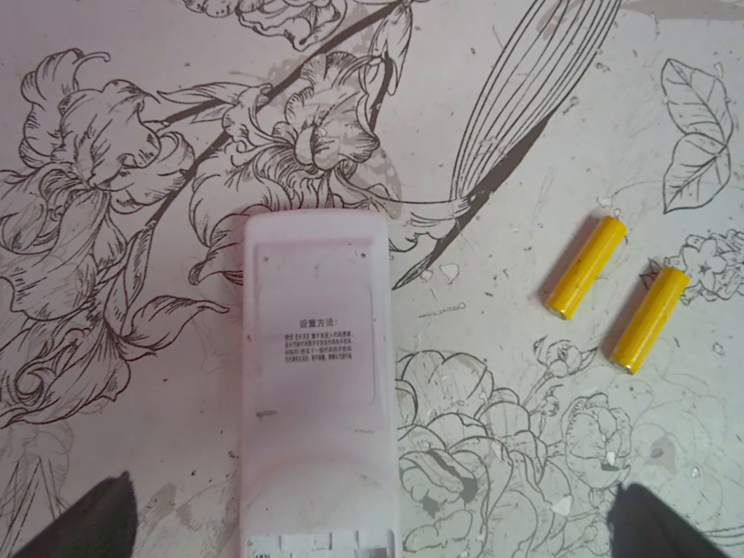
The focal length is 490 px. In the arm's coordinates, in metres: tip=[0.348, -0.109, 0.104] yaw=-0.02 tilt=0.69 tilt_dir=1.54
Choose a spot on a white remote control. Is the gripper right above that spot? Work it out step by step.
White remote control: pixel (318, 382)
Spot straight below the gripper: (361, 442)
Gap right in the picture ≈ -0.015 m
Gap up in the picture ≈ 0.020 m
Picture right, in the arm's axes = (cos(yaw), sin(yaw)) = (cos(-0.02), sin(-0.02)) = (1.000, -0.020)
Picture up, in the arm's axes = (-sin(yaw), cos(yaw)) = (0.020, 1.000)
Move = gap right × picture right + gap up × picture up = -0.015 × (1.000, -0.020) + 0.020 × (0.020, 1.000) = (-0.015, 0.020) m
Goal = tip + move = (0.348, -0.109) + (-0.015, 0.020) = (0.333, -0.089) m
Length of the move = √((-0.015)² + 0.020²) = 0.025 m
Lined up (within 0.02 m)? 0.025 ≥ 0.02, so no
